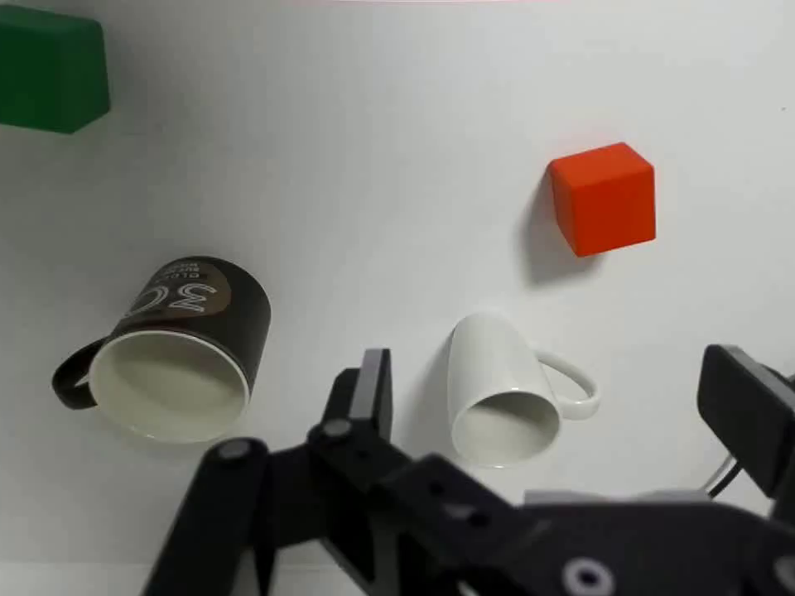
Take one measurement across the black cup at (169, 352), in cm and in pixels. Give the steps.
True size ≈ 9.3 cm
Opposite edges: (128, 310), (235, 420)
Size in pixels = √((235 − 128)² + (420 − 310)²) = 153 px
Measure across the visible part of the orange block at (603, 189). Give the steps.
True size ≈ 6.4 cm
Opposite edges: (594, 150), (618, 247)
Size in pixels = √((618 − 594)² + (247 − 150)²) = 100 px
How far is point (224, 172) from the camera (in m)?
0.36
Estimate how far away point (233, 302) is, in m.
0.36
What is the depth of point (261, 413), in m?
0.47
